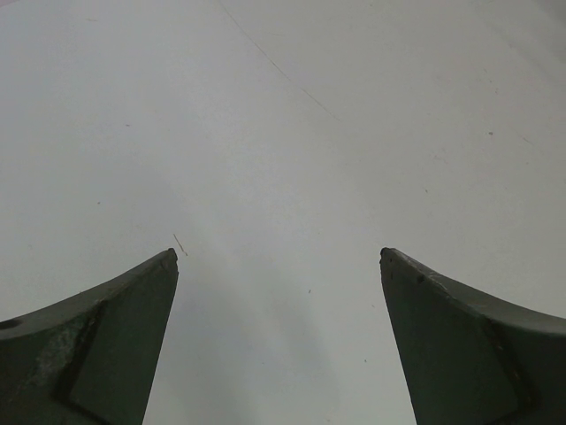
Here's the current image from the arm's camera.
(1) Which object lies further away from the lens, the spot at <38, 404> or the spot at <178, 114>?
Solution: The spot at <178, 114>
(2) Camera-to-spot at <85, 112> range? [inches]
Solution: 14.5 inches
(3) Need the farther of the spot at <223, 194> and the spot at <15, 53> from the camera.
Solution: The spot at <15, 53>
(4) Camera distance of the spot at <123, 255>? [inches]
Solution: 12.3 inches
(5) Estimate the camera's range to the spot at <207, 251>. [inches]
Solution: 12.4 inches
(6) Estimate, in the real 3D scene, the distance from the spot at <38, 404> to the spot at <123, 255>. [inches]
Solution: 10.4 inches
